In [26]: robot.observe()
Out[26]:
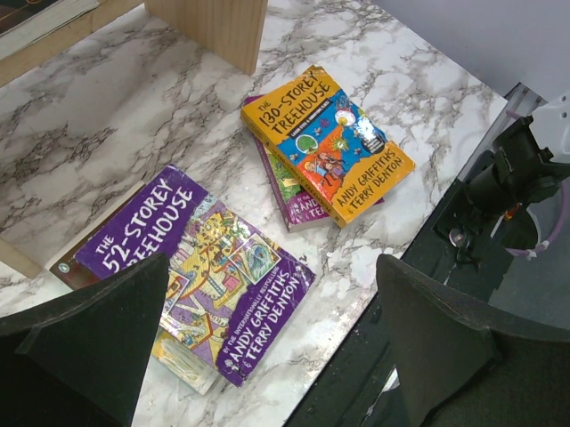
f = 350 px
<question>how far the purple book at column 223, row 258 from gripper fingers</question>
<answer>Estimated at 0.209 metres.</answer>
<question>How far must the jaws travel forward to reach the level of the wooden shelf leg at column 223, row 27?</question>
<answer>Approximately 0.434 metres.</answer>
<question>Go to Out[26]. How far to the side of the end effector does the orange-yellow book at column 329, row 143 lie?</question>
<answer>0.060 metres right to line up with the orange-yellow book at column 329, row 143.</answer>
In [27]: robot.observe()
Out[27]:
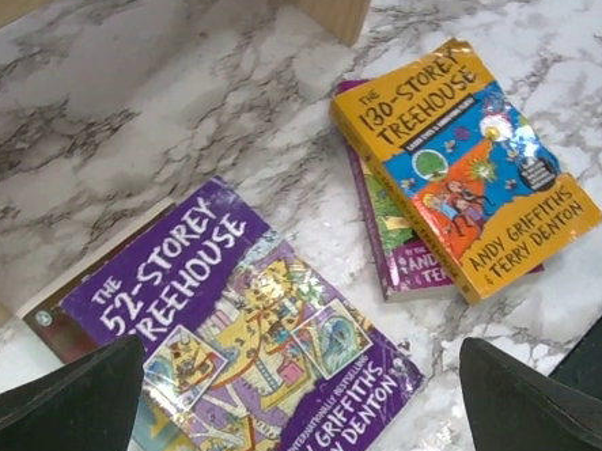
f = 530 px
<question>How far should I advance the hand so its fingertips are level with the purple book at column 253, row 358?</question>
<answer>About 0.096 metres.</answer>
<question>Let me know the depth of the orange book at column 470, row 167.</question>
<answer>Depth: 0.420 metres.</answer>
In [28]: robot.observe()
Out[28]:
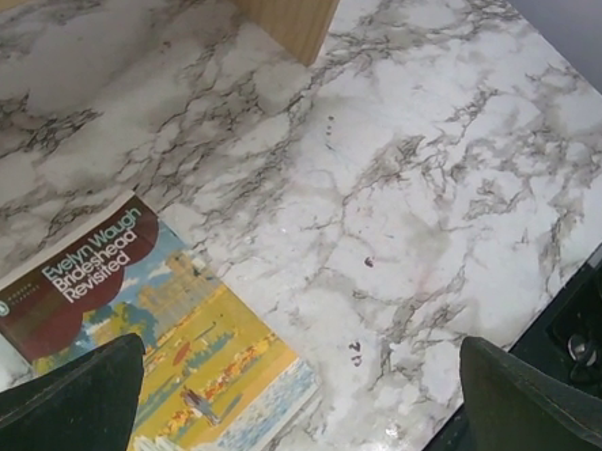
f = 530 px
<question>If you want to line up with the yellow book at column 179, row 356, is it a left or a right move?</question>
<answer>I'm going with left.</answer>
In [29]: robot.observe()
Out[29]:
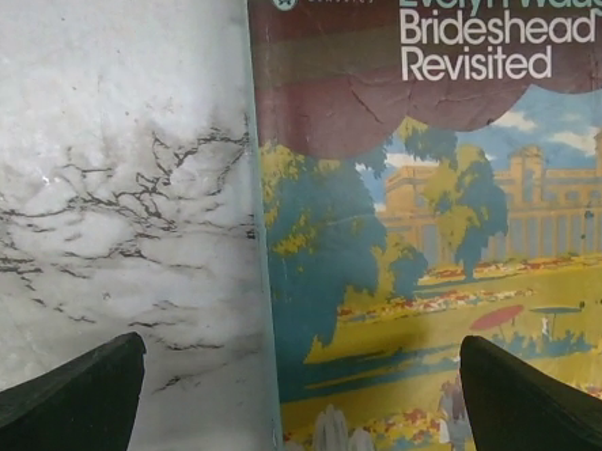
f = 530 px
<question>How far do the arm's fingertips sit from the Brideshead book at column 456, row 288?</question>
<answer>About 0.053 metres straight-line.</answer>
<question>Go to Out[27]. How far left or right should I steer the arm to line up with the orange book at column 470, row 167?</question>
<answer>Approximately 0.122 metres right.</answer>
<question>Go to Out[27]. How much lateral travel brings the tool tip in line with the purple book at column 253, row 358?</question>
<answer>0.038 metres left, roughly.</answer>
